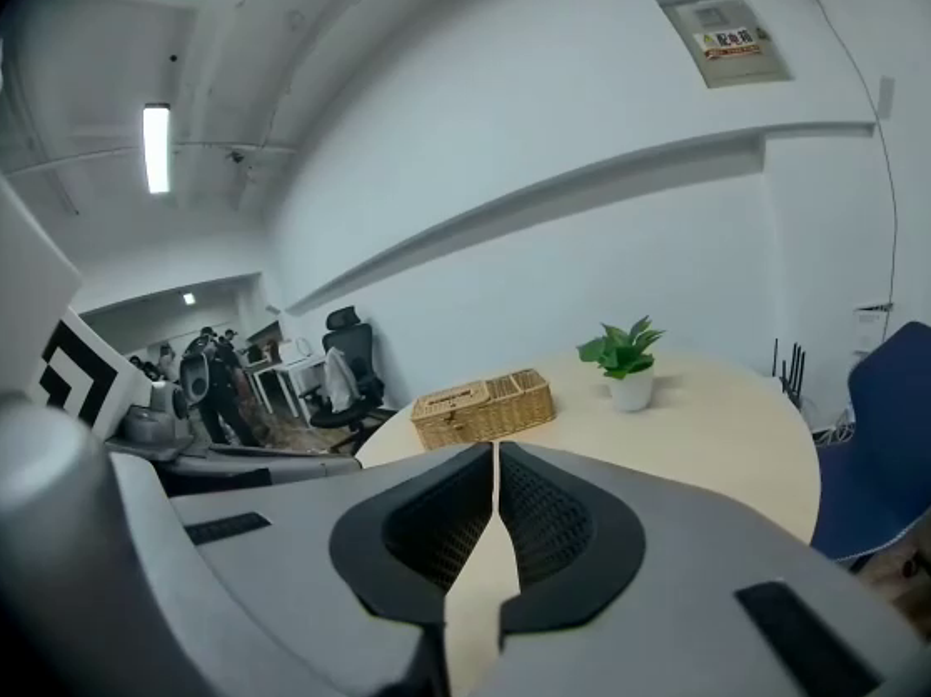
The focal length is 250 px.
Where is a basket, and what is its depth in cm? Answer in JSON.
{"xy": [484, 409], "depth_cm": 51.0}
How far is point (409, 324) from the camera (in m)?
1.926
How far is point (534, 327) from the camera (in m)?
1.429
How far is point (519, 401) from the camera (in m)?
0.523
